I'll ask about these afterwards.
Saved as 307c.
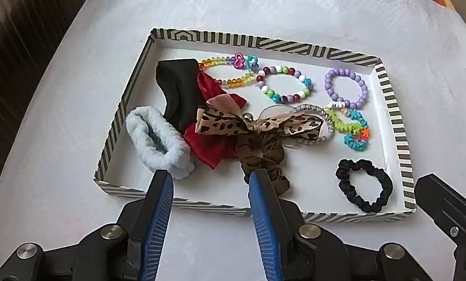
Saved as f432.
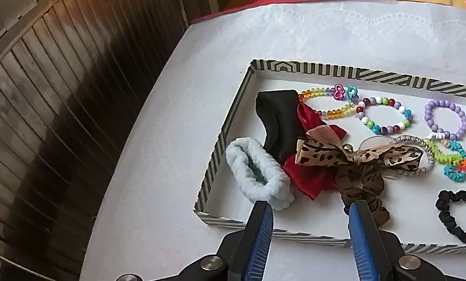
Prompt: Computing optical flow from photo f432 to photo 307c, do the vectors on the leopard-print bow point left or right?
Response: left

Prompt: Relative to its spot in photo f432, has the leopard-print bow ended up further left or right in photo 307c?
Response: left

